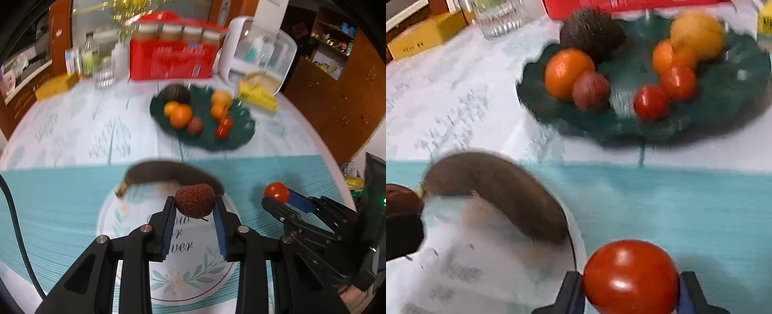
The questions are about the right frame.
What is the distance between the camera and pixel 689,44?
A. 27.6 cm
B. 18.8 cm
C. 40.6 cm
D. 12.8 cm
A.
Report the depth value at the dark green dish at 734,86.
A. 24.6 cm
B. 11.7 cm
A.
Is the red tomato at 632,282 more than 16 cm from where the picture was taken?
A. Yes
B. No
B.
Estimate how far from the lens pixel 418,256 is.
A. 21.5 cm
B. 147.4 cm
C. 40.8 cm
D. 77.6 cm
A.
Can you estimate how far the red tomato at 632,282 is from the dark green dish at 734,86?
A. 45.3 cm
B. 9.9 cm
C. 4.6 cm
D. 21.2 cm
D.
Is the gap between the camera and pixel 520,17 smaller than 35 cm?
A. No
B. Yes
A.
